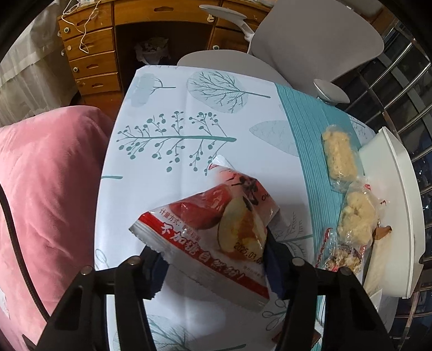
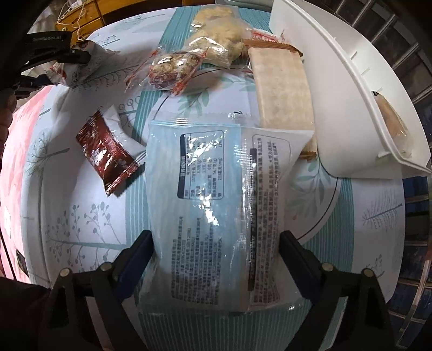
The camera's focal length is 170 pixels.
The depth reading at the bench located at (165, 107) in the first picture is 7.5 in.
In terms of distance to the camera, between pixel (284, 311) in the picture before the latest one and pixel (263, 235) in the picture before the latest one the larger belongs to pixel (284, 311) in the picture before the latest one.
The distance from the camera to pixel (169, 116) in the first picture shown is 7.4 in.
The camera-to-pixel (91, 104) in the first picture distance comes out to 36.5 in.
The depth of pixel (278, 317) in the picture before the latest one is 4.9 in.
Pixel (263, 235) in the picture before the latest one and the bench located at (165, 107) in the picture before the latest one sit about 6.9 in from each other.
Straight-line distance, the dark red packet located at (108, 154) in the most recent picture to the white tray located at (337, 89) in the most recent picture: 7.9 in.
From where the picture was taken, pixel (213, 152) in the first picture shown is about 7.1 in away.
